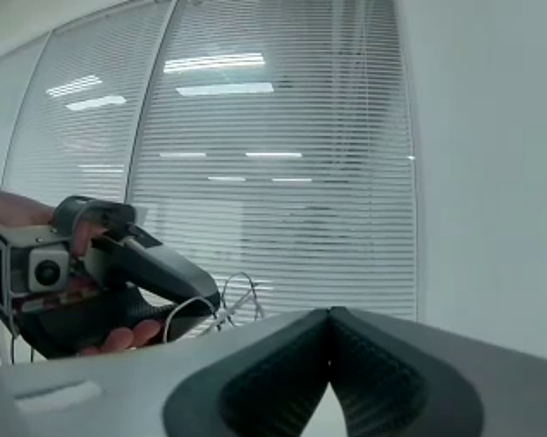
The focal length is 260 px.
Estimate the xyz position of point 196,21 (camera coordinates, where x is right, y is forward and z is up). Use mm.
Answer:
(-375, 953, 836)

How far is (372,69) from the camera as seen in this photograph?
0.755 metres

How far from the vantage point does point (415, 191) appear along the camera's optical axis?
69.0 cm

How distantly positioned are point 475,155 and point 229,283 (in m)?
0.799

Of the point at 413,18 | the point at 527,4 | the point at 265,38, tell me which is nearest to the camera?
the point at 527,4

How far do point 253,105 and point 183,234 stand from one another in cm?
49.0

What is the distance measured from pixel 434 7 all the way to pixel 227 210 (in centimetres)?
106.0

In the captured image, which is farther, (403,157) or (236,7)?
(236,7)

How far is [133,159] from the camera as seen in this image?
0.945 m

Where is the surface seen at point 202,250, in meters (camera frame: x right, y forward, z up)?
(-0.228, 0.850, -0.103)

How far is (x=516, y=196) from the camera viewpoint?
0.428 meters

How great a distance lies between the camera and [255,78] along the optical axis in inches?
33.65

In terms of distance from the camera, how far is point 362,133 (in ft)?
2.473

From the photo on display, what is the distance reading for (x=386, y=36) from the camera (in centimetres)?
74.5

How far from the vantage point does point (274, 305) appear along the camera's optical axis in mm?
787

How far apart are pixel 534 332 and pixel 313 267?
23.22 inches

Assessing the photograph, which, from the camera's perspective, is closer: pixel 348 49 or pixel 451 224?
pixel 451 224

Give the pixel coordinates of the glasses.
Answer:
(233, 300)
